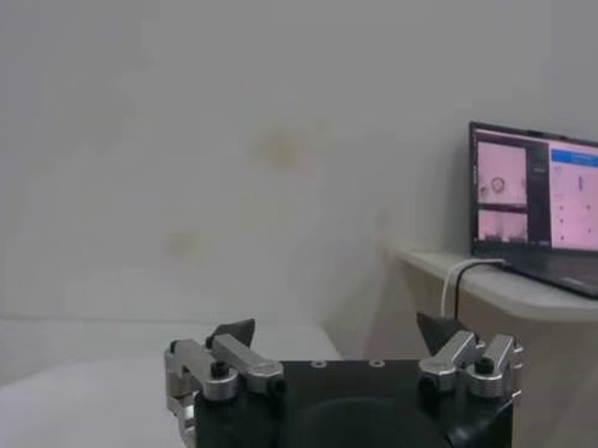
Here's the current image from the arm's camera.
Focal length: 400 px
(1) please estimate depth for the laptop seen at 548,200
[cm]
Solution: About 75.4 centimetres
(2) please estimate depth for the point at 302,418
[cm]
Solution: About 13.1 centimetres
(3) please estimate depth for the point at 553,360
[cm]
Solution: About 81.9 centimetres
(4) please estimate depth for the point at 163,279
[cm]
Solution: About 70.7 centimetres
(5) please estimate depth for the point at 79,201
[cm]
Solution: About 67.6 centimetres
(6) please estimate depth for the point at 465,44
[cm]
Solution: About 76.7 centimetres
